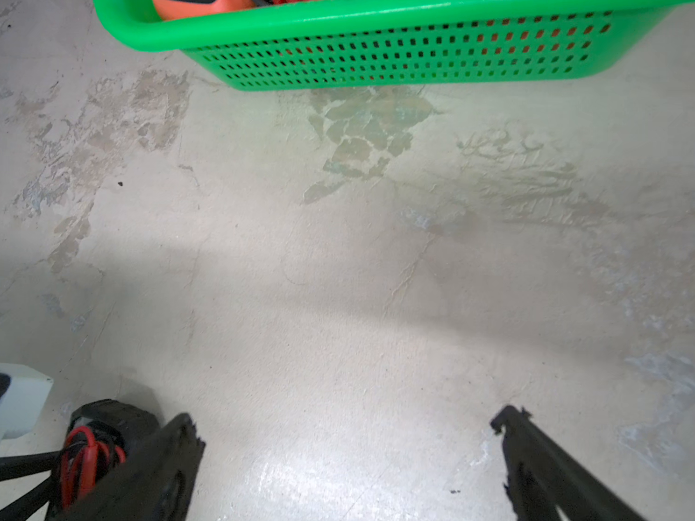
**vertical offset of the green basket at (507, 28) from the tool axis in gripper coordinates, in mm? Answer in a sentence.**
In the gripper's own frame, the vertical correction needed to align with the green basket at (507, 28) is 113 millimetres up.

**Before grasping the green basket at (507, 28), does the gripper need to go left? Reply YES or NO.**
NO

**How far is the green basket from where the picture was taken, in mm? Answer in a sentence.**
The depth at the green basket is 165 millimetres.

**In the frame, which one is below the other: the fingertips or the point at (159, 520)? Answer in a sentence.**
In the frame, the point at (159, 520) is below the fingertips.

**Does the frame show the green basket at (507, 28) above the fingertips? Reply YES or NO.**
YES.

